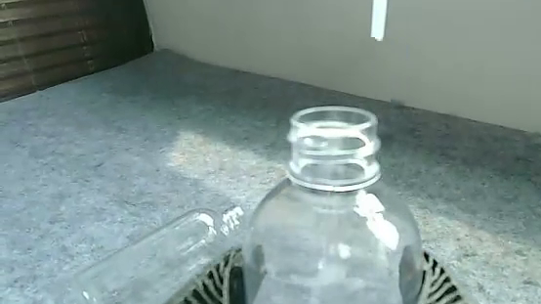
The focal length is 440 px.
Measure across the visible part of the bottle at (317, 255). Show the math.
Actual span: about 4.4 cm
Opposite edges: (243, 255), (421, 255)
Span in pixels = 421 - 243 = 178 px
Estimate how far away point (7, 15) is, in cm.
55.9
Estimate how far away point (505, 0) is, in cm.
40.0
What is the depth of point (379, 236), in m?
0.10
